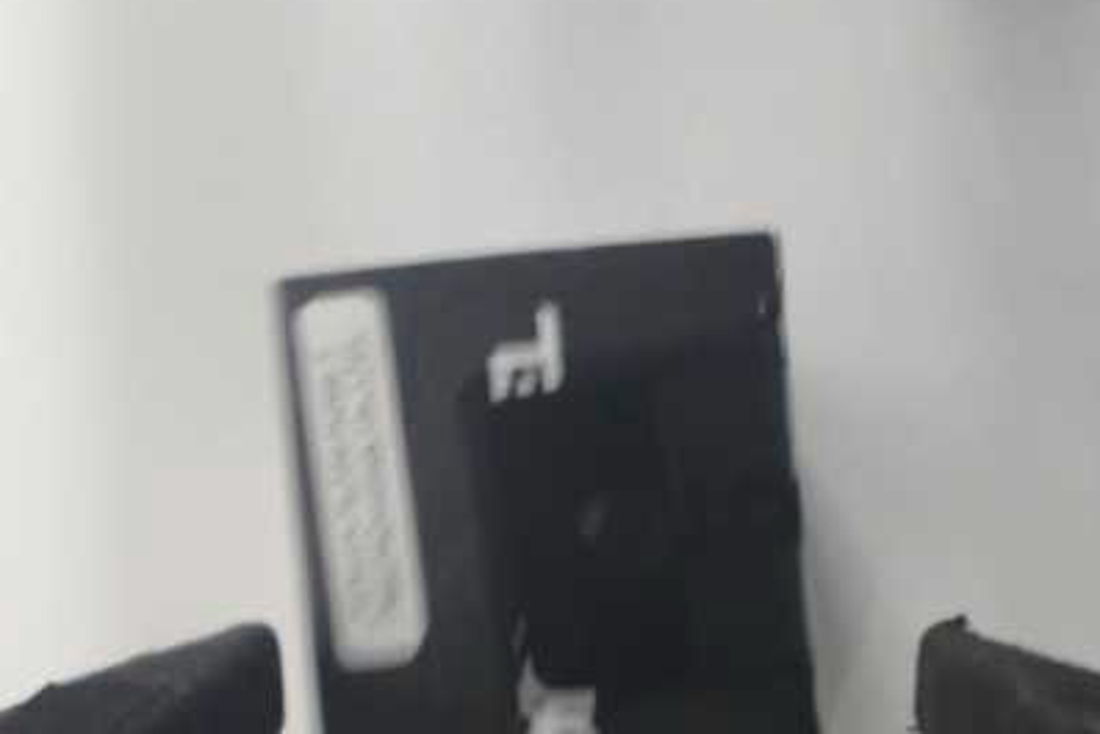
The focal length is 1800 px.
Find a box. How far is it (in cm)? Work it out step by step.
Pixel: (550, 488)
Edges: (310, 584), (798, 534)
Apparent size = √((798 − 310)² + (584 − 534)²) = 491 px
Physical size ≈ 4.6 cm
Depth = focal length × physical size ÷ apparent size = 1800 × 4.6 ÷ 491 = 16.9 cm
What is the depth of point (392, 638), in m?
0.169
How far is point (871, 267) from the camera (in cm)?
22.1
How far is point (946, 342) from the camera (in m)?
0.220
